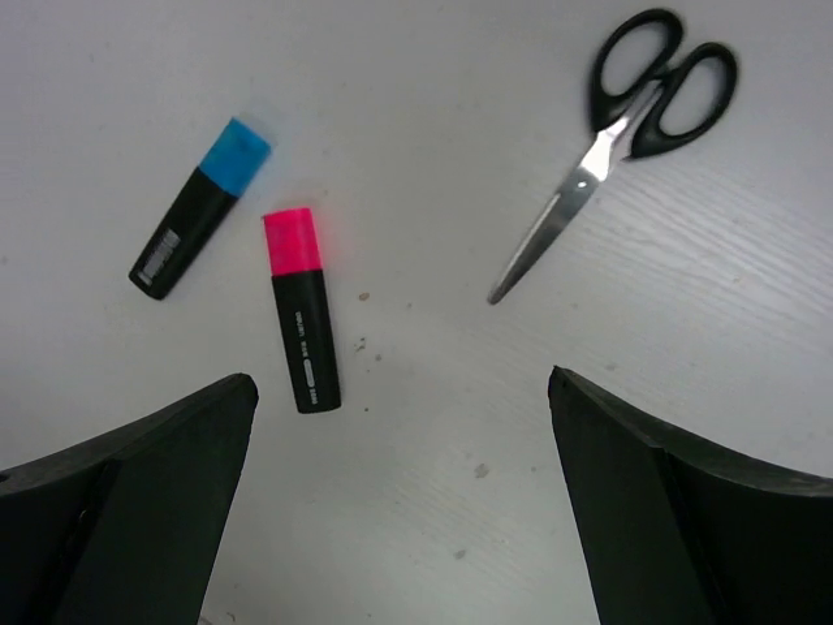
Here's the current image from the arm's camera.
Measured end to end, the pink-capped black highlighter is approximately 10 centimetres.
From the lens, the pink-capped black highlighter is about 26 centimetres away.
